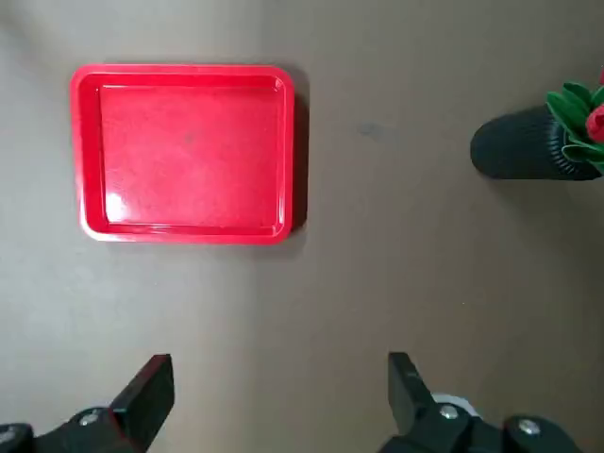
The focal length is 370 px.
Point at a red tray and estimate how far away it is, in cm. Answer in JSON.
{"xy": [183, 146], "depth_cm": 57.4}
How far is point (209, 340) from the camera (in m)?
0.621
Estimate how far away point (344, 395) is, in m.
0.633
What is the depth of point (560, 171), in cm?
39.8
